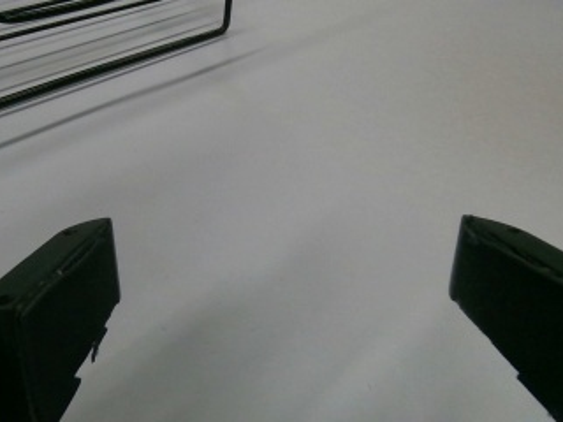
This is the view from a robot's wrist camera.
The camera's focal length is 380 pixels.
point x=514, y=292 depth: 3.0 in
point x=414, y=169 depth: 7.7 in
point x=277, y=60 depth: 9.2 in
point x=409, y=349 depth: 5.6 in
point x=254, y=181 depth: 6.9 in
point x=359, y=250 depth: 6.4 in
